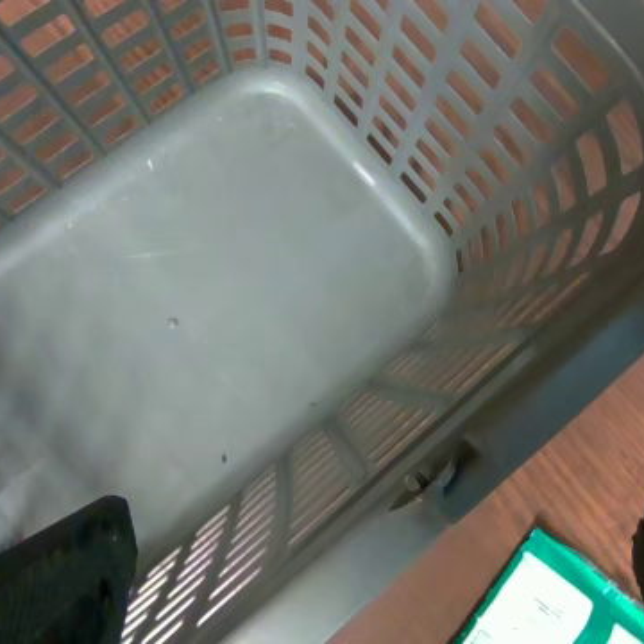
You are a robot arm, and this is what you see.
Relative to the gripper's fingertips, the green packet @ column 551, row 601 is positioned 12 cm right, 28 cm down and 21 cm forward.
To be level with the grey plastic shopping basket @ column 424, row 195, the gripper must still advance 35 cm.
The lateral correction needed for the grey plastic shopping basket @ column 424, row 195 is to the right.
